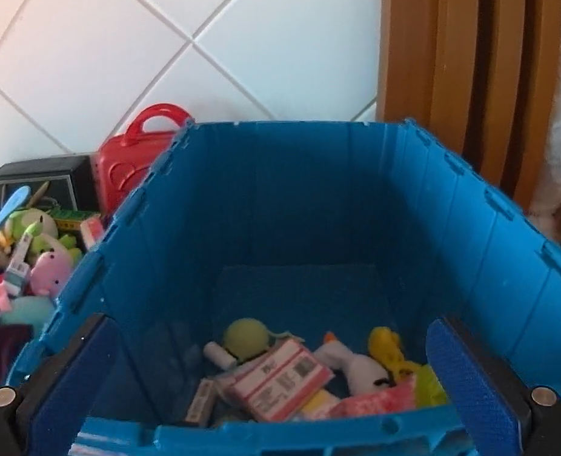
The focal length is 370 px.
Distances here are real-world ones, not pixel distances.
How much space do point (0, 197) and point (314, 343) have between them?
773 mm

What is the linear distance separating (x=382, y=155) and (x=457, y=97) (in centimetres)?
26.7

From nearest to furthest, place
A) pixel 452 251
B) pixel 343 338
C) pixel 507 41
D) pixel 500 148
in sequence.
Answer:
pixel 452 251, pixel 343 338, pixel 507 41, pixel 500 148

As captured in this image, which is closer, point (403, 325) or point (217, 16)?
point (403, 325)

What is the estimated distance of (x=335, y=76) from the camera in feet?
2.639

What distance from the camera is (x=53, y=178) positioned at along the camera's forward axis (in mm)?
716

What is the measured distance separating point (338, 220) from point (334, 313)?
0.557 ft

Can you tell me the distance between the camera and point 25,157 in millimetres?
791

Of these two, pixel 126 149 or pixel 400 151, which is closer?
pixel 400 151

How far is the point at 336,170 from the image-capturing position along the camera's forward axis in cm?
63.8

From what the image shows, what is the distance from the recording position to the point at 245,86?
79.3 centimetres

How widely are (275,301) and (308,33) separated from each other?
570 mm

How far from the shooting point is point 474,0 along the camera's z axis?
595 mm

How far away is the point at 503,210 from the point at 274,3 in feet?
2.095

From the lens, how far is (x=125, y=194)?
0.707 m

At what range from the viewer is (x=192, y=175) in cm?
54.0

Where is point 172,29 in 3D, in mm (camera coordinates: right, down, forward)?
(-234, -427, 705)

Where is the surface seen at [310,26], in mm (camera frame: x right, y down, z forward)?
(68, -443, 739)

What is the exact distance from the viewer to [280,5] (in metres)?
0.708

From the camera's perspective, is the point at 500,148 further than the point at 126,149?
Yes

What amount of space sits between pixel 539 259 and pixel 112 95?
0.850 metres

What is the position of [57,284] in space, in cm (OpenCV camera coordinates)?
(-36.8, 9.9, 53.9)

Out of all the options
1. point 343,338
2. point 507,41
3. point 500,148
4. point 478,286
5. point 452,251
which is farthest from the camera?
point 500,148
